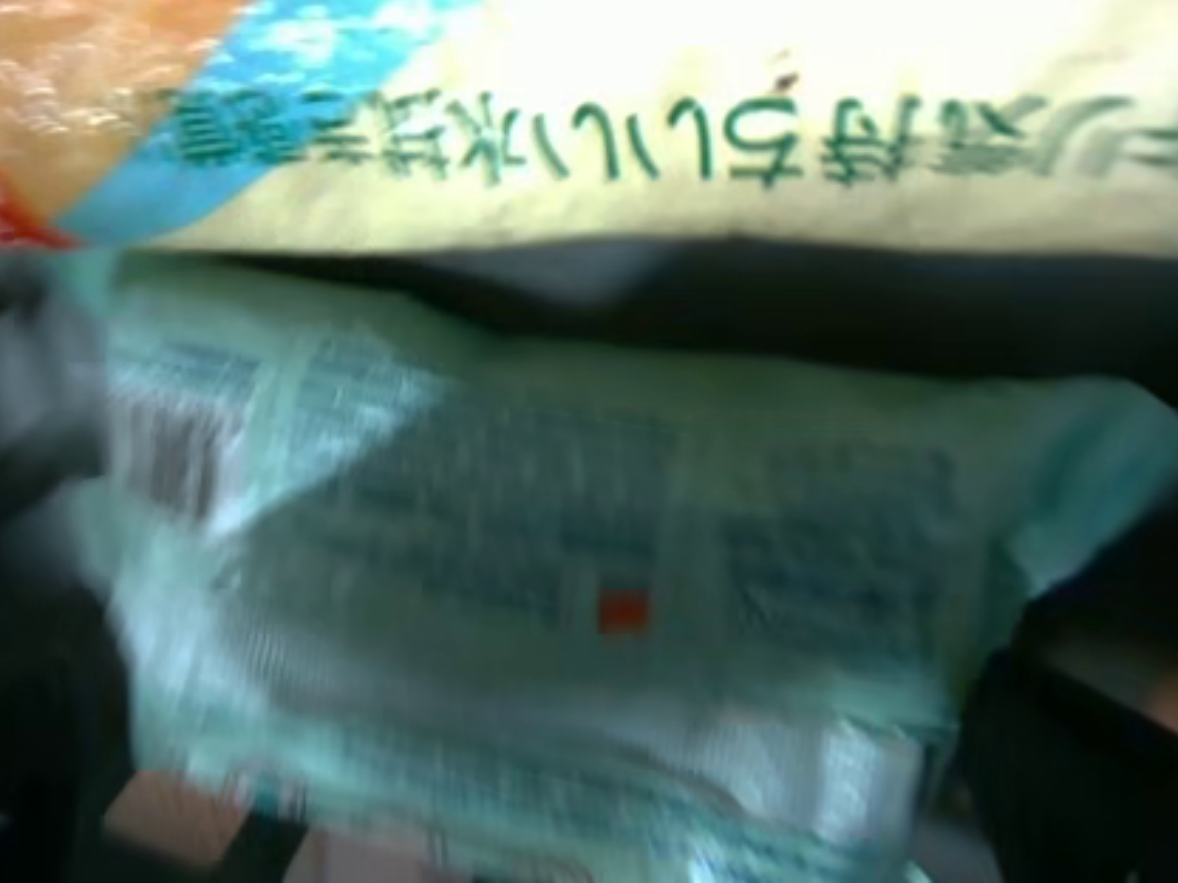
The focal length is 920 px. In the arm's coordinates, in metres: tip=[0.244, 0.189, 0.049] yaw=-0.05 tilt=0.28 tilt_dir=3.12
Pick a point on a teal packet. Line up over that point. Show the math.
Teal packet: pixel (564, 601)
Going straight down, the gripper lands at: (512, 699)
Gap right in the image ≈ 0.005 m
Gap up in the image ≈ 0.015 m
Image right, in the arm's axes = (cos(yaw), sin(yaw)) = (cos(-0.05), sin(-0.05)) = (0.999, -0.050)
Image up, in the arm's axes = (-sin(yaw), cos(yaw)) = (0.050, 0.999)
Move = gap right * image right + gap up * image up = 0.005 * (0.999, -0.050) + 0.015 * (0.050, 0.999) = (0.006, 0.015) m
Target = tip + move = (0.244, 0.189) + (0.006, 0.015) = (0.250, 0.204) m
Length of the move = sqrt(0.006^2 + 0.015^2) = 0.016 m
Lined up already (within 0.02 m)? 0.016 < 0.02, so yes
